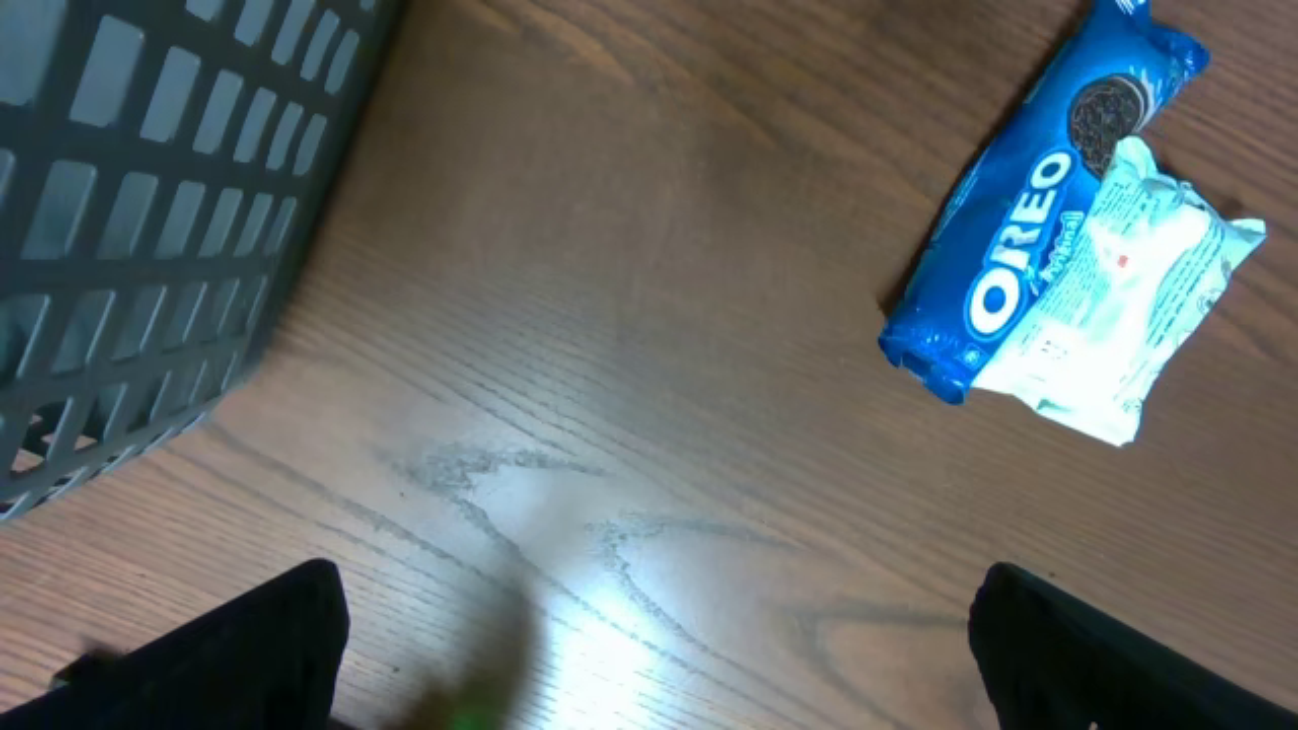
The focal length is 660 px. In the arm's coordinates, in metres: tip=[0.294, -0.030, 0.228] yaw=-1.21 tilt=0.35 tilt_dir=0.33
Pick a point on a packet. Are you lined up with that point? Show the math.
Packet: at (1006, 232)
Spot straight below the gripper: (644, 382)
Gap right in the picture ≈ 0.160 m
Gap up in the picture ≈ 0.074 m
Picture right, in the arm's axes = (cos(yaw), sin(yaw)) = (cos(-1.21), sin(-1.21)) = (0.353, -0.936)
Picture up, in the arm's axes = (-sin(yaw), cos(yaw)) = (0.936, 0.353)
Move = gap right × picture right + gap up × picture up = 0.160 × (0.353, -0.936) + 0.074 × (0.936, 0.353) = (0.126, -0.124) m
Target = tip + move = (0.294, -0.030) + (0.126, -0.124) = (0.420, -0.154) m
Length of the move = √(0.126² + (-0.124)²) = 0.177 m
Lined up (within 0.02 m)? 0.177 ≥ 0.02, so no
